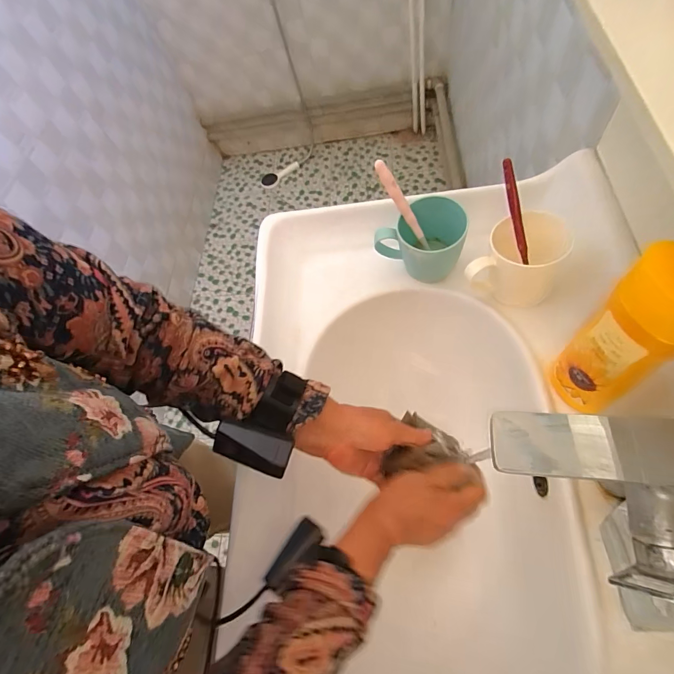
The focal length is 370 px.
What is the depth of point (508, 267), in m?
0.407
